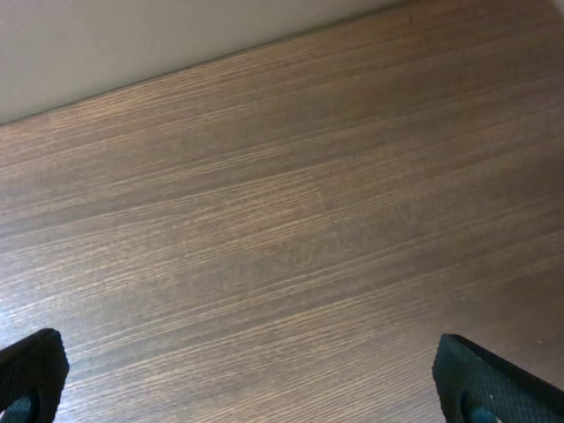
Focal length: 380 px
**please estimate depth for the point at <135, 192>
[A] 49 cm
[B] 21 cm
[C] 32 cm
[D] 14 cm**
C

**Where along the depth axis is the point at <152, 200>, counting from the camera?
[A] 22 cm
[B] 48 cm
[C] 32 cm
[D] 15 cm**
C

**Depth check: is the point at <186, 143> in front of the point at <178, 338> from the camera's point of view?
[A] Yes
[B] No**
B

